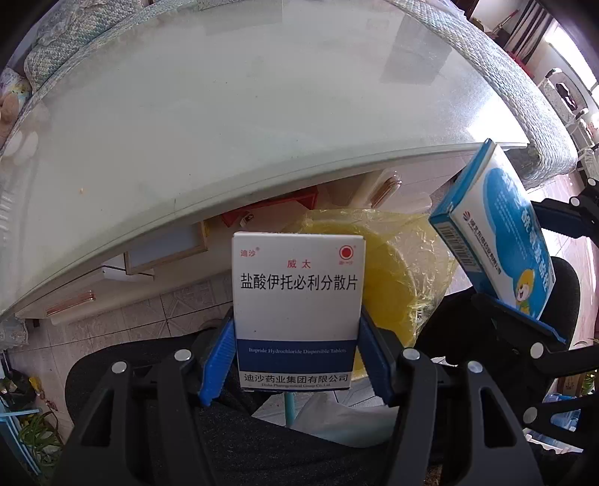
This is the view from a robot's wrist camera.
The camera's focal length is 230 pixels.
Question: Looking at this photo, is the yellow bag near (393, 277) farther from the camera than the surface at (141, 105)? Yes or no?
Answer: Yes.

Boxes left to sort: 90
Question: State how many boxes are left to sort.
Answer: There are 90 boxes left to sort.

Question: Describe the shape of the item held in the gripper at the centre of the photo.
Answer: It is a rectangular box.

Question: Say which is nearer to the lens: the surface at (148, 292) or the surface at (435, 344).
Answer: The surface at (435, 344).

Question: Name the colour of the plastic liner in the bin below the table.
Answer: The plastic liner is yellow.

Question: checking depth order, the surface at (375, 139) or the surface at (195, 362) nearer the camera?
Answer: The surface at (195, 362).

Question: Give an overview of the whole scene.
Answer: Two black grippers are each holding a printed box in front of a pale, glossy tabletop with textured fabric around its far edge. Below the table are a bin with a plastic liner, a tiled floor and the dark-clothed legs of a seated person. Some leafy plants are visible in the lower left corner.

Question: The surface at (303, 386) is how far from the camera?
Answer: 10.6 centimetres.

